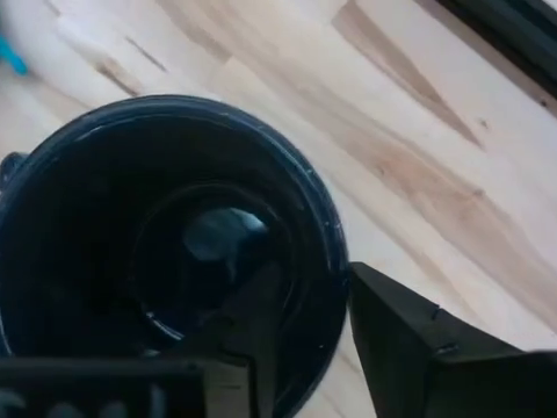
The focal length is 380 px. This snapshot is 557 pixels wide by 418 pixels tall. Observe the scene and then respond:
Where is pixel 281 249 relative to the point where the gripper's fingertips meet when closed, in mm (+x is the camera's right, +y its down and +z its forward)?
(-9, -3, 46)

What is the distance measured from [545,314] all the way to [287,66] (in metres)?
0.18

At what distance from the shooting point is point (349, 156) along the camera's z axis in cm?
19.6

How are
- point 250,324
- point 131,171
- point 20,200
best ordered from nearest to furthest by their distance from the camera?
1. point 250,324
2. point 20,200
3. point 131,171

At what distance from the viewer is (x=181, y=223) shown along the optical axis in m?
0.16

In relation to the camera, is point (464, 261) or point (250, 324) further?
point (464, 261)

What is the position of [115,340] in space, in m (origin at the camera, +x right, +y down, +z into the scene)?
(-0.055, 0.045, 0.126)

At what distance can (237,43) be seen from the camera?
0.20m

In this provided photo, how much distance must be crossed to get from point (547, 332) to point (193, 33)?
240 mm

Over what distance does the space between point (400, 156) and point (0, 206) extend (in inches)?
6.71

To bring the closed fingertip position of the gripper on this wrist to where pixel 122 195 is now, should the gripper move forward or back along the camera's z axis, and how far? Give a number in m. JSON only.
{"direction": "forward", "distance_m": 0.026}

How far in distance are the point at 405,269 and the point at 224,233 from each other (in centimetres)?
9.5

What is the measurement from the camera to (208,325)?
68 mm

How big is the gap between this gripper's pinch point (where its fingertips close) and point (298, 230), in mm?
14

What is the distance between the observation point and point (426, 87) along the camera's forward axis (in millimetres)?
200

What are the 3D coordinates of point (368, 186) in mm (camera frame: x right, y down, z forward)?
(46, -12, 194)

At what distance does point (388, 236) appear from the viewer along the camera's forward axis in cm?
19.2

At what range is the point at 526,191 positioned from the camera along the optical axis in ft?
0.64

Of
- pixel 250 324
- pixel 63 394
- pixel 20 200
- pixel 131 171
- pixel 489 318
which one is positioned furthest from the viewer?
pixel 489 318

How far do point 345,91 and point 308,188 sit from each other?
11.3cm

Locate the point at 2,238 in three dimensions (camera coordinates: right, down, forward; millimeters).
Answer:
(-74, 8, 100)

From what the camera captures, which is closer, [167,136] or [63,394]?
[63,394]

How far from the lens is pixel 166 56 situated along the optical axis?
7.93 inches

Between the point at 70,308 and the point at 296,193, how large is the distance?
80 mm

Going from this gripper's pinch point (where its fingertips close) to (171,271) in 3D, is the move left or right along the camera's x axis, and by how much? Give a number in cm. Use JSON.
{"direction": "left", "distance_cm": 5.5}

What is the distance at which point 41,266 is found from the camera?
11.1cm

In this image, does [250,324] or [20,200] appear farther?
[20,200]
